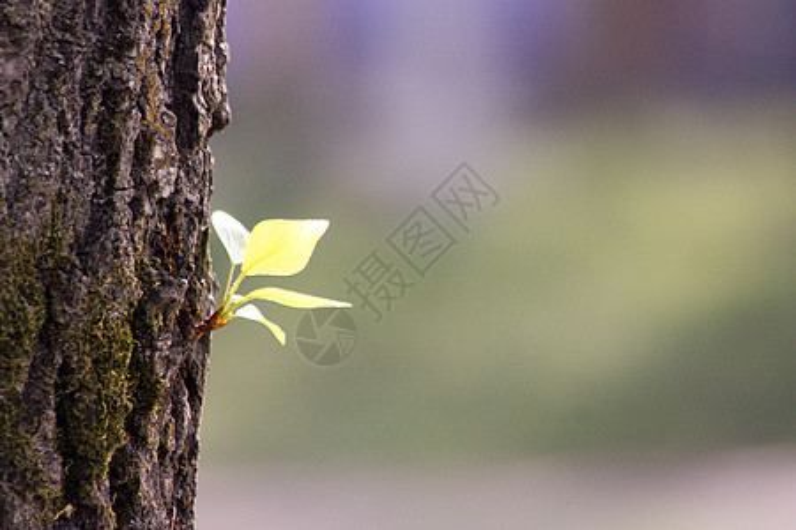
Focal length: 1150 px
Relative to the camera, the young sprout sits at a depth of 48 centimetres.
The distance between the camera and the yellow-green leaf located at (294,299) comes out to 48 centimetres.
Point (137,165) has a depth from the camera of 44 centimetres.
